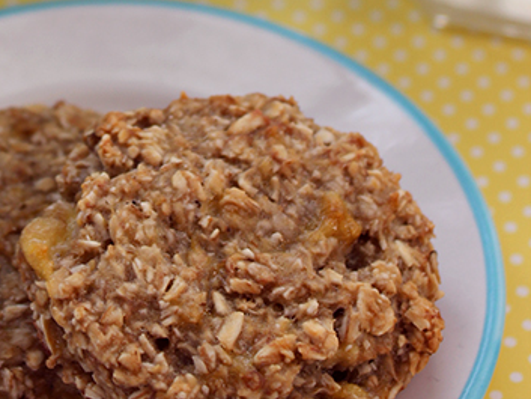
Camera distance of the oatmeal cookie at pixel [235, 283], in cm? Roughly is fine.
44 cm
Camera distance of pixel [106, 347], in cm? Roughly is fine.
43 cm
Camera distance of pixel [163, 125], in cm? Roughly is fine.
48 cm
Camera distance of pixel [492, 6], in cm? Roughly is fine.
56 cm
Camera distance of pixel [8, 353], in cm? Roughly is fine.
45 cm
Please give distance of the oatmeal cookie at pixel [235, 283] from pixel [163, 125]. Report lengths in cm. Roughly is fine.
5 cm
